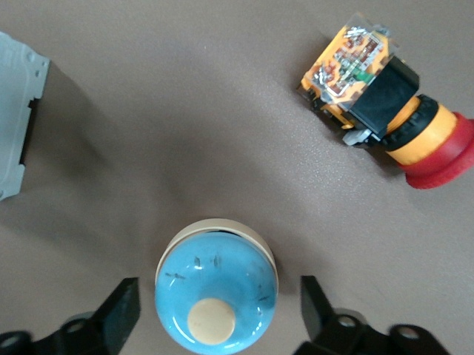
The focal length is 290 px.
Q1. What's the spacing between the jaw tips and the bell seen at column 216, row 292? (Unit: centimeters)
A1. About 4.4 cm.

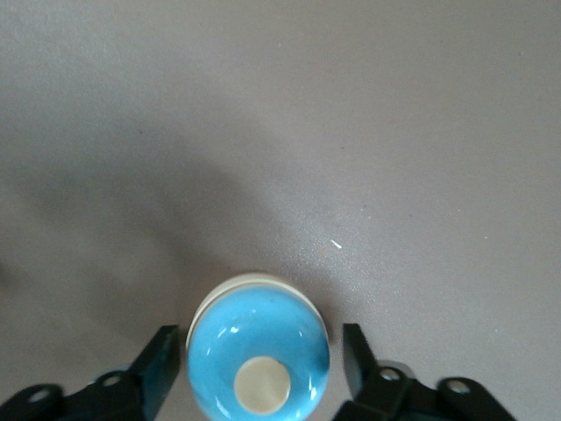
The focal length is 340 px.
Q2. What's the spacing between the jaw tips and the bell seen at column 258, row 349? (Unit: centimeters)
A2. About 4.1 cm.

